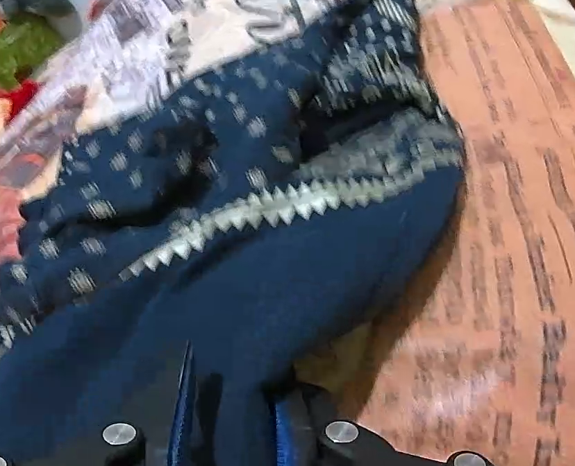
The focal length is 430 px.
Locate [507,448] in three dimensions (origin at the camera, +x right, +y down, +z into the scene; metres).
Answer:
(0.061, 0.057, 0.093)

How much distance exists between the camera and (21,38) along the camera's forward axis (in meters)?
1.43

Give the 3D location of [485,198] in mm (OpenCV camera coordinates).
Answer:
(87, -15, 173)

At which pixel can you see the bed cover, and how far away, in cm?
[569, 256], 12.9 cm

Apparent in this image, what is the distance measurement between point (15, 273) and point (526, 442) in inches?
8.37

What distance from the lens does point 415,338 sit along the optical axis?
12.6cm

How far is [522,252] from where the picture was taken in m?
0.14

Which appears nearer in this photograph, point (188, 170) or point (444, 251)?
point (444, 251)

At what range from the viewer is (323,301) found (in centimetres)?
12.0

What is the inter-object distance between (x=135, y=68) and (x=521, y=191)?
1.736 ft

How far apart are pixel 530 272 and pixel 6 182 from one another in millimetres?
585

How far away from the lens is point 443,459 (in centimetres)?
9.8

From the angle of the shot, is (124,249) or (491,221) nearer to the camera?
(491,221)

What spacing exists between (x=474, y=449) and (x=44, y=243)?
0.653 feet

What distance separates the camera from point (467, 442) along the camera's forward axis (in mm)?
98

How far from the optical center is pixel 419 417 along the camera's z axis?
0.11 metres

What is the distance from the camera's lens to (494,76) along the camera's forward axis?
26.1 centimetres

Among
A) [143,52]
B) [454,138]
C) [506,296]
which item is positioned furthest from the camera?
[143,52]
